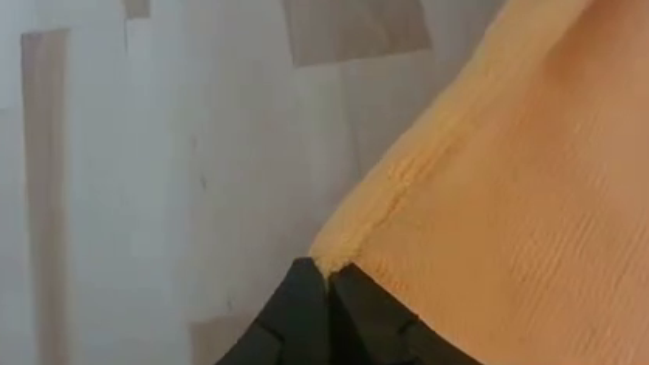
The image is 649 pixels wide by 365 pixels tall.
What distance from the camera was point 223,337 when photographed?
5.35 inches

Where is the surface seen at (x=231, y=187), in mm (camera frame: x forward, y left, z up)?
(146, 28, -2)

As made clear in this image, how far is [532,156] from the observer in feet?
0.514

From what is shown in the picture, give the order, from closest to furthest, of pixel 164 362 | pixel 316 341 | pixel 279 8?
pixel 316 341, pixel 164 362, pixel 279 8

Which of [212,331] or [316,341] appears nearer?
[316,341]

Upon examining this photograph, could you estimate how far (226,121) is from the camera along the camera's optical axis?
15.1cm

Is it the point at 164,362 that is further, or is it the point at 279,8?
the point at 279,8

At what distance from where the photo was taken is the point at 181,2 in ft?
0.523

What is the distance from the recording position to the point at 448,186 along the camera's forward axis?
0.151 meters

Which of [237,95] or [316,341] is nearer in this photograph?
[316,341]

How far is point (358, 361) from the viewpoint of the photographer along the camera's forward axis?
0.070 meters

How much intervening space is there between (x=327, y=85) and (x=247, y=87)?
25 millimetres

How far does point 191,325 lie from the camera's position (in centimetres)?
13.6

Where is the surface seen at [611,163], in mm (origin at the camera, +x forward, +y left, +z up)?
(159, -84, 6)

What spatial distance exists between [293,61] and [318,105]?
17mm

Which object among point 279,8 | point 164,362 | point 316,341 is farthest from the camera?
point 279,8

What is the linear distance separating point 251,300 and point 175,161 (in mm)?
47

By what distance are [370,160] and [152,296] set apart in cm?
7.5

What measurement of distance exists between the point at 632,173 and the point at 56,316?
172 mm

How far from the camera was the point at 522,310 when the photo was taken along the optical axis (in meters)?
0.145

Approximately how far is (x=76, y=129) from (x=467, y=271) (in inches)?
4.80

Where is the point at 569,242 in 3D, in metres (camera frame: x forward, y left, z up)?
(0.152, -0.069, -0.017)

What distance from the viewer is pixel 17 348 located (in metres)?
0.129
